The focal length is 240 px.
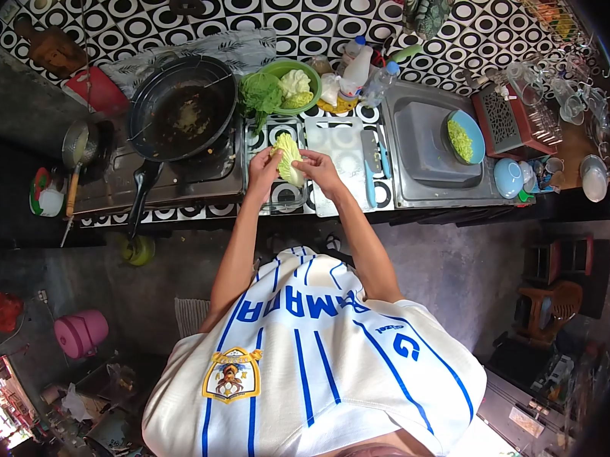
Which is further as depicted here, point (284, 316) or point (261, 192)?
point (261, 192)

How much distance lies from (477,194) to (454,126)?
0.31 m

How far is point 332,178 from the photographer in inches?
20.88

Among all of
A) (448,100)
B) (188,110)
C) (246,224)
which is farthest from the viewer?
(448,100)

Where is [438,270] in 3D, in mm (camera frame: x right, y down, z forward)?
(1093, 345, 1670)

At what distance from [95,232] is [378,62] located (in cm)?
203.5

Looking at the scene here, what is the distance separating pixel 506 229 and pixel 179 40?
287.5 centimetres

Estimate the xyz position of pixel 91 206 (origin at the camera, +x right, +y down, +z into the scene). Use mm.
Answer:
(-727, -71, 550)

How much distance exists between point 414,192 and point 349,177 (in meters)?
0.25

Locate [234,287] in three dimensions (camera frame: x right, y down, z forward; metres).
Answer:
(-0.137, 0.117, 0.433)

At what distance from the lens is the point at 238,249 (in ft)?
1.51

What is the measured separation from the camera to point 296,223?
1503 millimetres

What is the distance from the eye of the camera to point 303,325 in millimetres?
295

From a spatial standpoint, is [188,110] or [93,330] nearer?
[188,110]

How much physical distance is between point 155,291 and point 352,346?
1621 mm

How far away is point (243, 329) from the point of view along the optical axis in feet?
0.93

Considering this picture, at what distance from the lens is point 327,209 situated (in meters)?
0.71

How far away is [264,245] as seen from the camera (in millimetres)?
1523

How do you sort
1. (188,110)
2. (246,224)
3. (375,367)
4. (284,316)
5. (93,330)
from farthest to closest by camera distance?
1. (93,330)
2. (188,110)
3. (246,224)
4. (284,316)
5. (375,367)

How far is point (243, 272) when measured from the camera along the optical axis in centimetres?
46.5

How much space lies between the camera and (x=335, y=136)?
28.36 inches

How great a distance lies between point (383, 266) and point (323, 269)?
128 millimetres

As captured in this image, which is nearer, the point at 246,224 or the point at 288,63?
the point at 246,224
